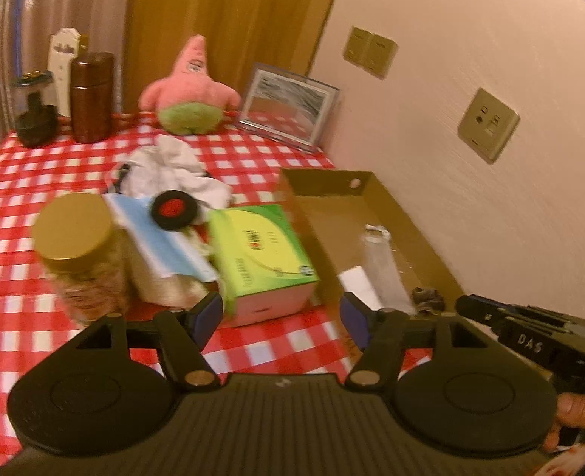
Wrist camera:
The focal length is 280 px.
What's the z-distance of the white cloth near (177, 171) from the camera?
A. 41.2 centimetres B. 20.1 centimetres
A.
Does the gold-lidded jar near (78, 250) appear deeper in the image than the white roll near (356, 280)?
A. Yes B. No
B.
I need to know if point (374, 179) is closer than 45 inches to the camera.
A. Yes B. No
A.
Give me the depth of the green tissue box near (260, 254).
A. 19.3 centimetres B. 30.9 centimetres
B.
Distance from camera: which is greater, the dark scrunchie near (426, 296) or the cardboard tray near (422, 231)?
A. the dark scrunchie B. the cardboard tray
B.
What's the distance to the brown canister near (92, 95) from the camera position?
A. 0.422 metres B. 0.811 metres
A.
